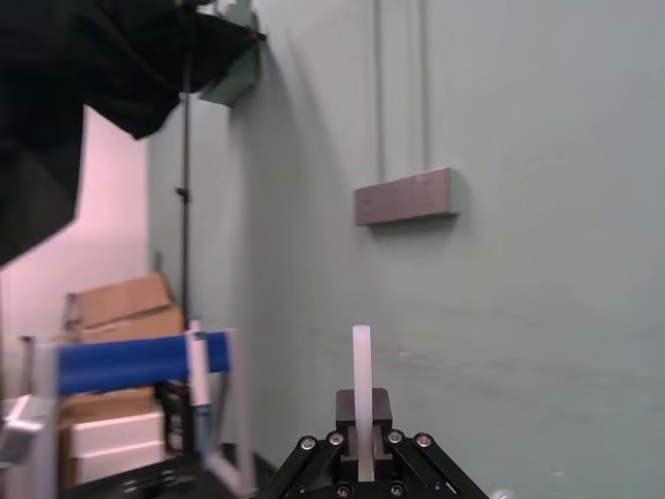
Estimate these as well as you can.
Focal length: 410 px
Question: Guess how far point (9,127) is from the lens. A rough figure will do.
Answer: 1140 mm

Question: Which one is less deep in the scene, point (414,367) or point (550,32)?
Answer: point (550,32)

Question: Work out how far point (442,441) is from point (447,353). A rough figure will do.
Answer: 176 mm

Question: Quick one: depth of point (644,134)? A rough figure will do.
Answer: 555 mm

